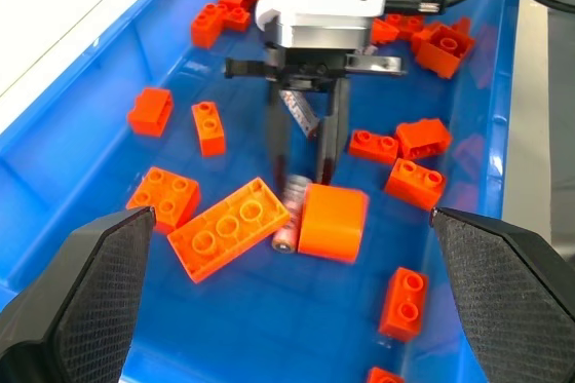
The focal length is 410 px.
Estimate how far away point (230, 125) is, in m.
0.277
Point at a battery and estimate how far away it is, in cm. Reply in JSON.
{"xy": [284, 239], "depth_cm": 21.6}
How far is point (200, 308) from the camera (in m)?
0.210
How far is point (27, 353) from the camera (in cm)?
5.6
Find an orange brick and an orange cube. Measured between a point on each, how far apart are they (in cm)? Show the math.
Orange brick: at (251, 214), depth: about 22.0 cm
Orange cube: at (333, 211), depth: about 20.6 cm
Offset in the image plane: about 4.2 cm
Depth offset = 22.0 - 20.6 = 1.4 cm
Total distance = sqrt(offset in the image plane^2 + depth offset^2) = sqrt(4.2^2 + 1.4^2) = 4.4 cm
